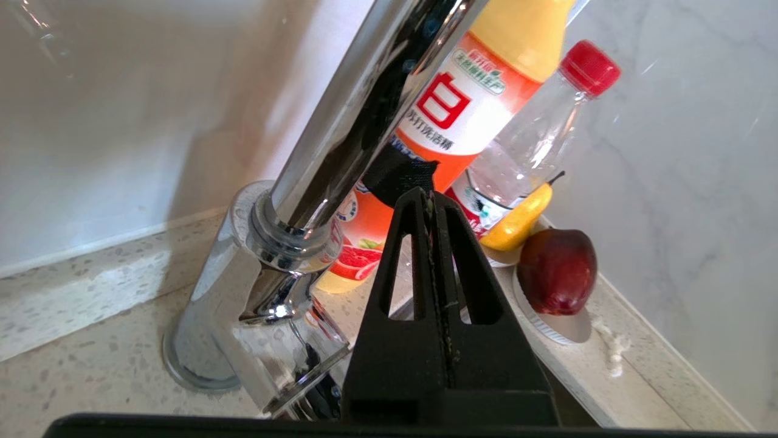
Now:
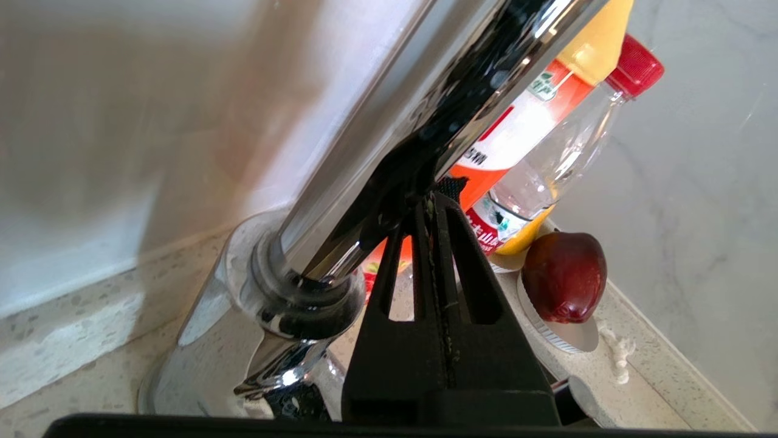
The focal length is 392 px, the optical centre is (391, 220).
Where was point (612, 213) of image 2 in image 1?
[606, 213]
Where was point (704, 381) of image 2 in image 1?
[699, 377]
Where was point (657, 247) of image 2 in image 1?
[650, 245]
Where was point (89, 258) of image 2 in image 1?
[130, 217]
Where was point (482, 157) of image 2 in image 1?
[449, 143]
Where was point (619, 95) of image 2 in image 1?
[582, 94]
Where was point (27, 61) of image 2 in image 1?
[100, 60]
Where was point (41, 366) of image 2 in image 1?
[91, 303]
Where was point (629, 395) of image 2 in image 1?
[622, 388]
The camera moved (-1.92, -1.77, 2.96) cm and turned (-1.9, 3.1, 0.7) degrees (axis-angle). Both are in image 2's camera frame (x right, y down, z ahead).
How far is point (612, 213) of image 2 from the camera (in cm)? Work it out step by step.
In image 1: (606, 213)
Lens distortion: small
Corrected for the turn = (606, 213) rotated by (1.9, -3.1, -0.7) degrees = (579, 198)
Shift in x = 579 - 612 = -33 px
Pixels from centre = 579 - 391 = 188 px
Depth = (focal length * move right - pixels from centre * move ahead) / shift = (392 * (-1.92) - 188 * 2.96) / (-33) = (-752.64 - 556.48) / (-33) = -1309.12 / (-33) = 39.7 cm
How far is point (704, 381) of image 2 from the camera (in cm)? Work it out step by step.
In image 1: (699, 377)
Lens distortion: small
Corrected for the turn = (699, 377) rotated by (1.9, -3.1, -0.7) degrees = (664, 353)
Shift in x = 664 - 704 = -40 px
Pixels from centre = 664 - 391 = 273 px
Depth = (focal length * move right - pixels from centre * move ahead) / shift = (392 * (-1.92) - 273 * 2.96) / (-40) = (-752.64 - 808.08) / (-40) = -1560.72 / (-40) = 39.0 cm
